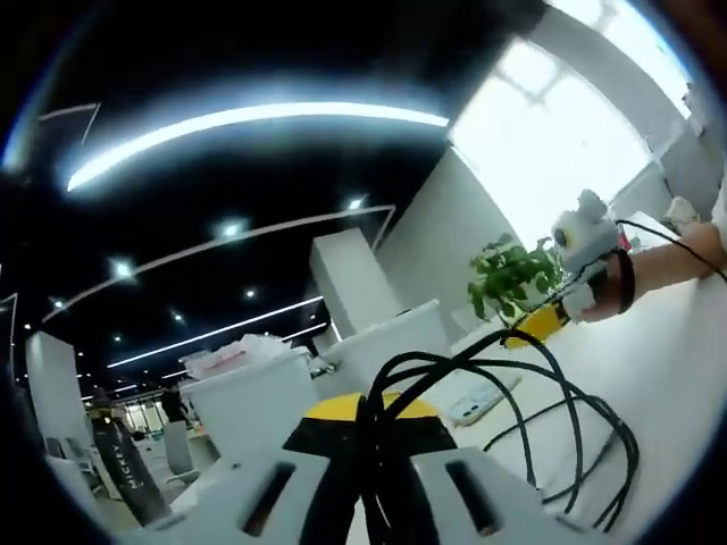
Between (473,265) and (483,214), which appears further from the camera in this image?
(483,214)

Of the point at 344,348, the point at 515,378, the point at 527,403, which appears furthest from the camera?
the point at 344,348

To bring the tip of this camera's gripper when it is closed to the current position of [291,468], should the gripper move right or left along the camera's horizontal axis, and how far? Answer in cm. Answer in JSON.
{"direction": "left", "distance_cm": 2.0}

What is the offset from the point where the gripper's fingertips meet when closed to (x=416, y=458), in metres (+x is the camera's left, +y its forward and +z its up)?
(-0.015, -0.073, 0.000)

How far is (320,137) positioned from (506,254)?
7.102 ft

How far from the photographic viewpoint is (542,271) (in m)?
0.70

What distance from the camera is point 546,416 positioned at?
193 mm

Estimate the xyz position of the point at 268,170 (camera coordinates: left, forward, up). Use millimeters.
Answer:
(1105, 2215, 1128)

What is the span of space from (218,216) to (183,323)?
2862 millimetres

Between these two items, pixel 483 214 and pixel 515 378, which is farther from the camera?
pixel 483 214

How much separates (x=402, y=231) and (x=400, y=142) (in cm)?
173.4

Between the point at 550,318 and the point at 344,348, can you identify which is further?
the point at 344,348

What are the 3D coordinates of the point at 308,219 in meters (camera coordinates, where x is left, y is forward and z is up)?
(0.847, 3.052, 0.755)

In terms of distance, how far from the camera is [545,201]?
6.135 feet

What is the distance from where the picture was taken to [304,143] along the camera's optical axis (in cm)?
213.3

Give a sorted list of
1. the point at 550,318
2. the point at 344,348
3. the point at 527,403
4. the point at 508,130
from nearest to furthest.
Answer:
the point at 550,318 < the point at 527,403 < the point at 344,348 < the point at 508,130

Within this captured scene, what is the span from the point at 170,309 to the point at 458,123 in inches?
212.69

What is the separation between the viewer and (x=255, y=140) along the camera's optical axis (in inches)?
71.38

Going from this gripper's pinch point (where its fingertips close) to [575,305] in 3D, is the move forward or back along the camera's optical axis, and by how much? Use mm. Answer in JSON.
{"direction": "forward", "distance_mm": 34}

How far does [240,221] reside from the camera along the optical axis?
2.60 meters

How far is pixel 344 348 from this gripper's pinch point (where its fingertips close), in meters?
0.57

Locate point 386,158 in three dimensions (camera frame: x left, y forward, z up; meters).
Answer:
(-0.187, 2.789, 1.503)

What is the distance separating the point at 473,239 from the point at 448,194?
2.286 feet

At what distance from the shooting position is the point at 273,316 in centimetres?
524.7

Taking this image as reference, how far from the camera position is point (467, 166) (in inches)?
101.08

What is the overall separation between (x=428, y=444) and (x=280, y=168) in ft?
8.91

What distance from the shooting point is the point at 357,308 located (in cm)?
302.3
